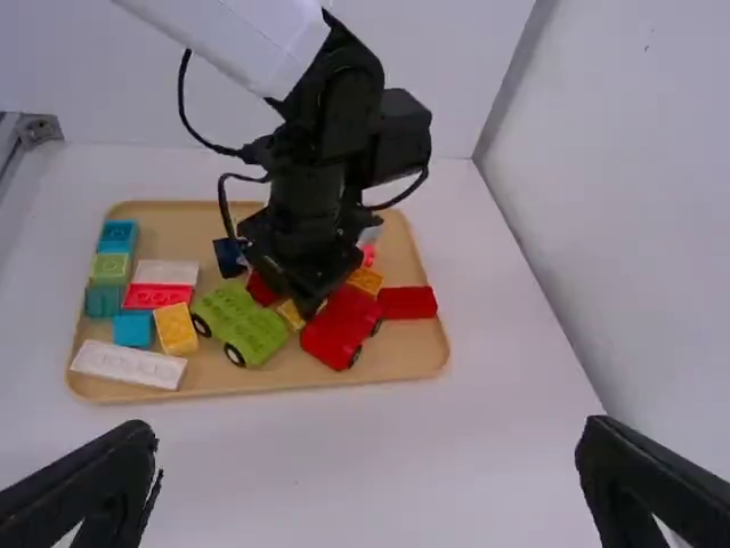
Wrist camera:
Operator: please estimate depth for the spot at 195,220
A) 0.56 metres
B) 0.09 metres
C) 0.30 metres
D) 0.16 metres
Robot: A) 0.56 metres
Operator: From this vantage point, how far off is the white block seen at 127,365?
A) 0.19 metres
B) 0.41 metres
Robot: B) 0.41 metres
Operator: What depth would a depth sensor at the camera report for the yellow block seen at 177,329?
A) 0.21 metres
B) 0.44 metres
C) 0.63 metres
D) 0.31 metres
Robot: B) 0.44 metres
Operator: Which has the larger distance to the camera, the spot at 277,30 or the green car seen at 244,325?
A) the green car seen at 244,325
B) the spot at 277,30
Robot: A) the green car seen at 244,325
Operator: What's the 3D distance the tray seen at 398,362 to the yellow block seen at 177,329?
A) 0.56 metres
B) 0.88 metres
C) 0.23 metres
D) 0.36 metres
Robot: C) 0.23 metres
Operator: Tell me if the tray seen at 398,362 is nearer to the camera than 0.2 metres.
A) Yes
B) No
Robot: B) No
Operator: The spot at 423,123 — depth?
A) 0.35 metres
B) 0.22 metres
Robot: A) 0.35 metres
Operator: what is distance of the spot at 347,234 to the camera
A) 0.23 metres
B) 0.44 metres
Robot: B) 0.44 metres
